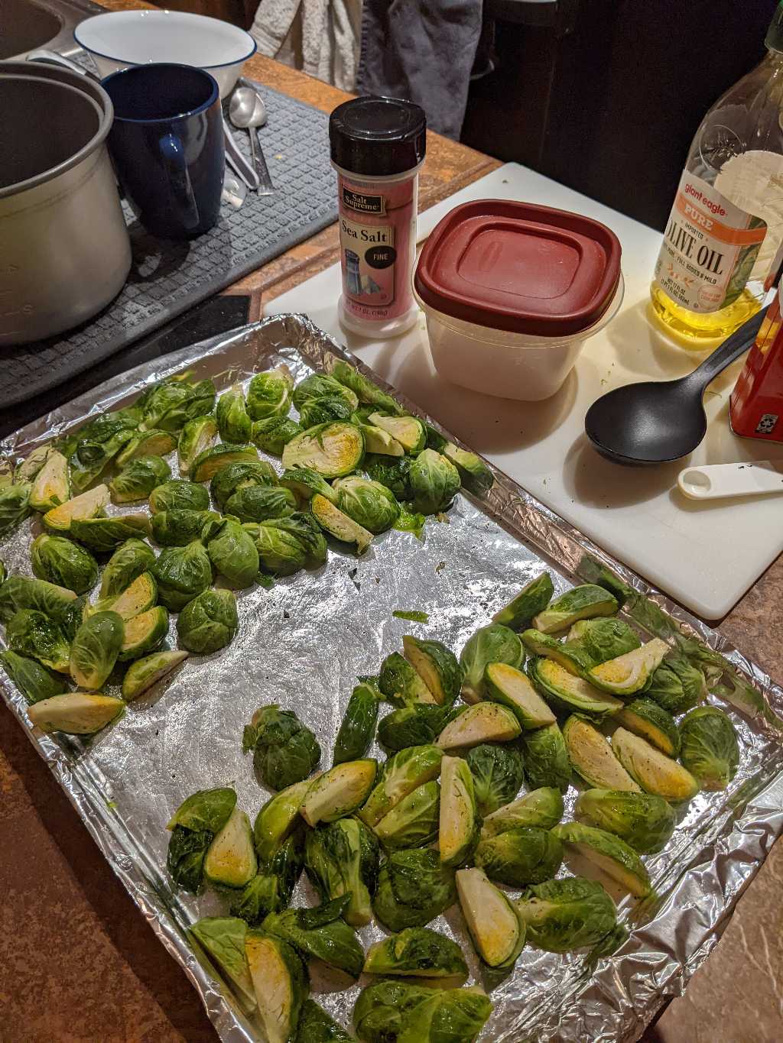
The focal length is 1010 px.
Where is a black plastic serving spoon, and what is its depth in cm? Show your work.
Position in the image: (662, 408)
Opposite edges: (602, 454), (765, 314)
Apparent span = sqrt((765 - 602)^2 + (454 - 314)^2) = 215 px
Physical span: about 12.8 cm
Distance = focal length * physical span / apparent span = 1010 * 12.8 / 215 = 60.1 cm
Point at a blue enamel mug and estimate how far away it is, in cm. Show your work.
Position in the image: (168, 147)
Opposite edges: (154, 63), (183, 237)
Apparent span = sqrt((183 - 154)^2 + (237 - 63)^2) = 176 px
Physical span: about 11.9 cm
Distance = focal length * physical span / apparent span = 1010 * 11.9 / 176 = 68.3 cm
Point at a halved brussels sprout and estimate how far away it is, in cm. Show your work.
Position in the image: (456, 811)
Opposite edges: (456, 757), (457, 865)
Apparent span = sqrt((457 - 456)^2 + (865 - 757)^2) = 108 px
Physical span: about 5.1 cm
Distance = focal length * physical span / apparent span = 1010 * 5.1 / 108 = 47.7 cm
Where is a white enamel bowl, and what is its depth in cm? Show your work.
Position in the image: (167, 42)
Opposite edges: (73, 34), (255, 50)
Apparent span = sqrt((255 - 73)^2 + (50 - 34)^2) = 183 px
Physical span: about 14.6 cm
Distance = focal length * physical span / apparent span = 1010 * 14.6 / 183 = 80.6 cm
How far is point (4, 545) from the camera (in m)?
0.580
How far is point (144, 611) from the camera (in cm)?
54.3
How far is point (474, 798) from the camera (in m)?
0.485
